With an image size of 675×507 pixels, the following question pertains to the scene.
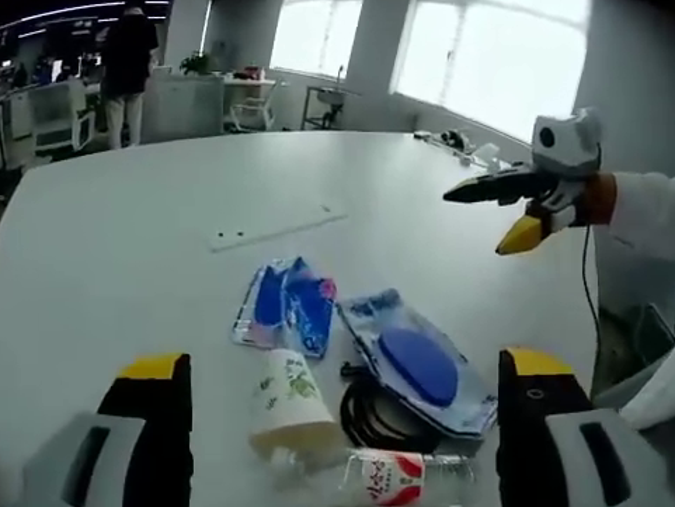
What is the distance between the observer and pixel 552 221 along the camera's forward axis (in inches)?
7.87

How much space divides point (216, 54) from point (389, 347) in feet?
21.908

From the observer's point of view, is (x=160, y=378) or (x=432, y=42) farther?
(x=432, y=42)

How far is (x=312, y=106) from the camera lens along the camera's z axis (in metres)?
3.186

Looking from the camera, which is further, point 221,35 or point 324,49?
point 221,35

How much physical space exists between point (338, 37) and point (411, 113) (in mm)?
1472

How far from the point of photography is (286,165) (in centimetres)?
77.4

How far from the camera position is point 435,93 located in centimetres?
233.2

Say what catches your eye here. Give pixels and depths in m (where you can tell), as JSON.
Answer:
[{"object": "white table", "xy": [125, 243], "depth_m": 0.384}, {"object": "blue packet", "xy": [288, 304], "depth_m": 0.339}, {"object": "red label", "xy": [399, 479]}, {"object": "blue disc", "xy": [418, 367], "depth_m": 0.292}, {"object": "black cable coil", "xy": [371, 423]}, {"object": "thin white strip", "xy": [274, 229], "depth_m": 0.507}]

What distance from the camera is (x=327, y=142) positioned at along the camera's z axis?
41.73 inches

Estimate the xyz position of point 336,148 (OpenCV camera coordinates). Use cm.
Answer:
(-0.6, -37.5, 101.3)

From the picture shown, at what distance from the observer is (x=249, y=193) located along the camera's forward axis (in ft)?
1.969

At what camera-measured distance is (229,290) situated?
0.369 metres

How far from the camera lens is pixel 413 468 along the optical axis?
0.580ft

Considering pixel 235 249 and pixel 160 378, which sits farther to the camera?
pixel 235 249

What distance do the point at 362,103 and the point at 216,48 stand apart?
426.8 cm

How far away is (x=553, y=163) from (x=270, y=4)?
17.081 ft

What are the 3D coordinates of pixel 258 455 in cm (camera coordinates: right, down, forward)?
(-6.9, 18.0, 21.0)
